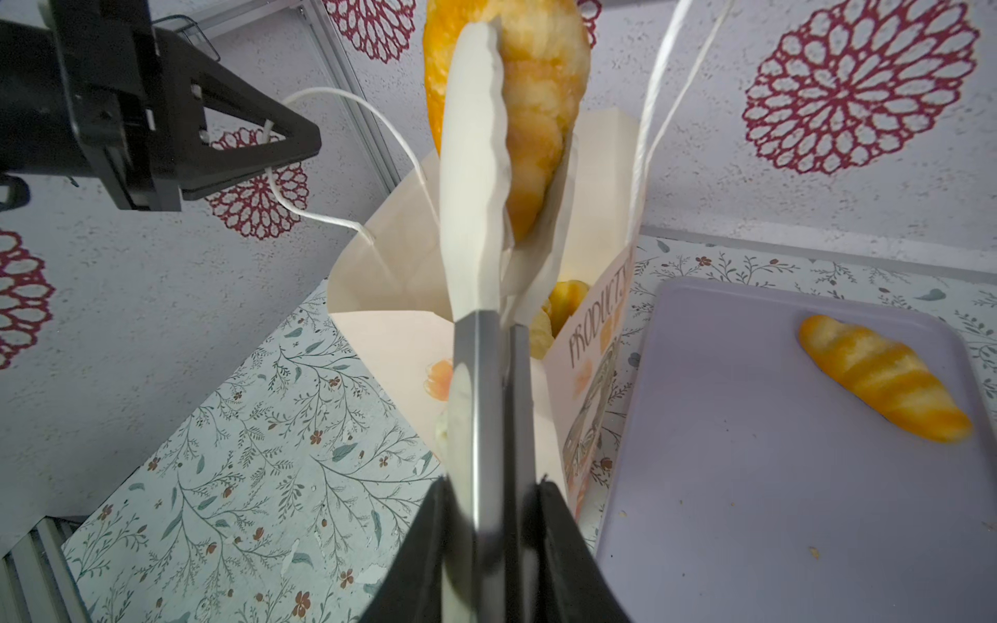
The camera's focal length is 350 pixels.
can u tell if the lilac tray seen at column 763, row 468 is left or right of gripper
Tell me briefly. Looks like right.
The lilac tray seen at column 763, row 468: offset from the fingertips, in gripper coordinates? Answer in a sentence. Move 24.2 cm to the right, 17.5 cm down and 15.1 cm forward.
